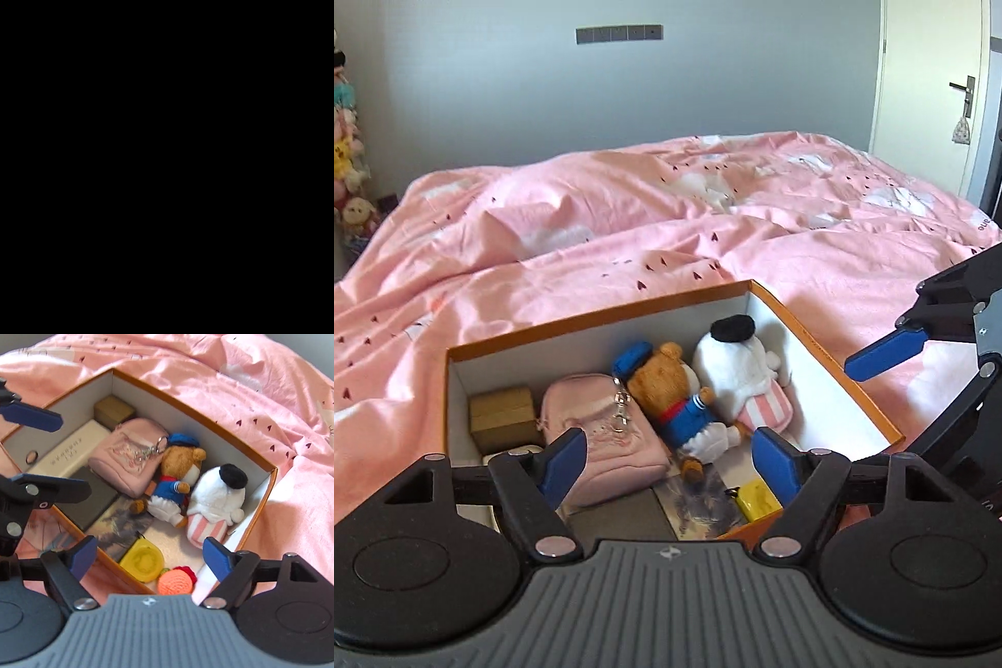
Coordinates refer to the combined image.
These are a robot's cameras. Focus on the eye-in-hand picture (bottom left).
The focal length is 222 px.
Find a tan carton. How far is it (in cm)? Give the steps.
Position in the image: (113, 410)
Edges: (96, 420), (127, 402)
Apparent span = √((127 − 96)² + (420 − 402)²) = 36 px
Physical span ≈ 6.1 cm
Depth = focal length × physical span / apparent span = 222 × 6.1 / 36 = 37.6 cm
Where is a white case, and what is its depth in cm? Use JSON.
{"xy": [72, 457], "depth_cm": 32.8}
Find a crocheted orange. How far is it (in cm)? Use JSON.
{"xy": [175, 582], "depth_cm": 25.4}
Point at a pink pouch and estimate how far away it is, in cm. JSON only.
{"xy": [128, 460], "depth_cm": 30.6}
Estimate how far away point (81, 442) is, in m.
0.34
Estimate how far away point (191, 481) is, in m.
0.29
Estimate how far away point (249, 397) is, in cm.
48.2
